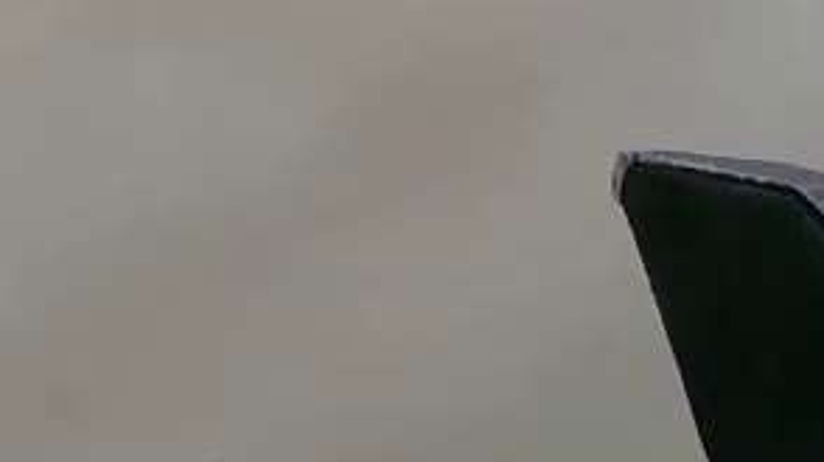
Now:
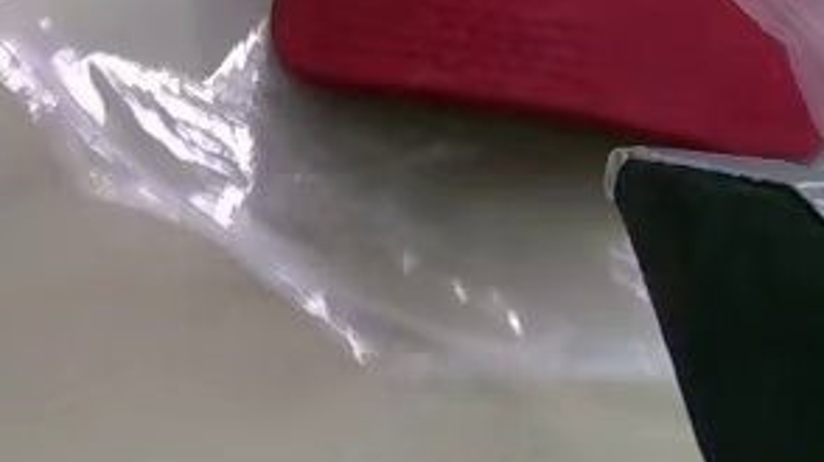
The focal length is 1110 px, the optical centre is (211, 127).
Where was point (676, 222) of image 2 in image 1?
on the gripper
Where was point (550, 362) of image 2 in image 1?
out of view
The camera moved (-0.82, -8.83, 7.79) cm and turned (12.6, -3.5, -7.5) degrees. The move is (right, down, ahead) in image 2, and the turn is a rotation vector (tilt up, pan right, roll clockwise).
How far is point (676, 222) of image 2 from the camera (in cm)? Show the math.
Match in image 1: it moves with the camera, so can't triangulate
Estimated depth ≈ 9.2 cm
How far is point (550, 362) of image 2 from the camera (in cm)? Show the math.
Match in image 1: out of view, so can't triangulate
Estimated depth ≈ 22.9 cm
